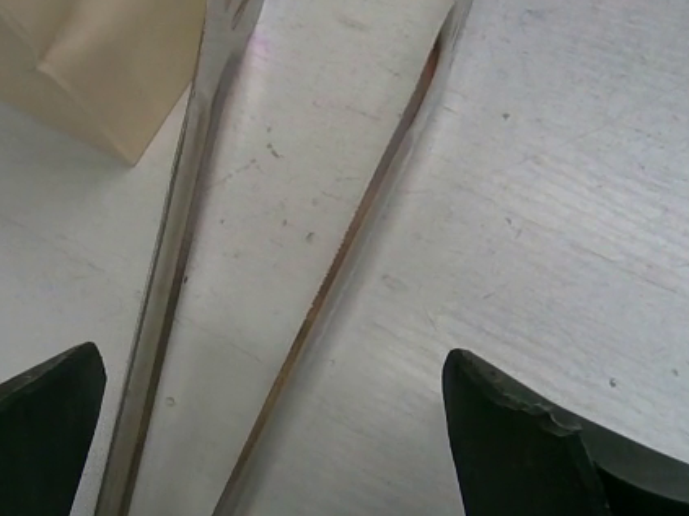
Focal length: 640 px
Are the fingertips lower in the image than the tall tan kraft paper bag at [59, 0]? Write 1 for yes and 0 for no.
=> 1
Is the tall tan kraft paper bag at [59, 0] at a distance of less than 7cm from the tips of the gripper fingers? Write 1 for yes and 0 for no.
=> 0
